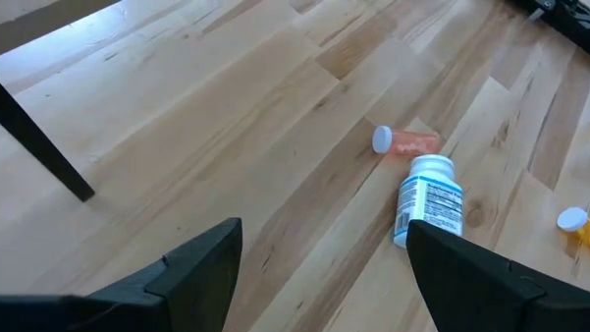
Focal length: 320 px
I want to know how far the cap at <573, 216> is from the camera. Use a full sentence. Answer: The cap at <573, 216> appears at a camera distance of 32.8 cm.
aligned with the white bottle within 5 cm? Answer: No.
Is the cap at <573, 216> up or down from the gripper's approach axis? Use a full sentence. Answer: To aim directly at the cap at <573, 216>, the end effector must shift, in its own frame, down.
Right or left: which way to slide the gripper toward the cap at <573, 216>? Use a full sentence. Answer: For alignment with the cap at <573, 216>, the direction of travel is right.
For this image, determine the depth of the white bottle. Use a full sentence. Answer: The white bottle has a depth from the camera of 26.9 cm.
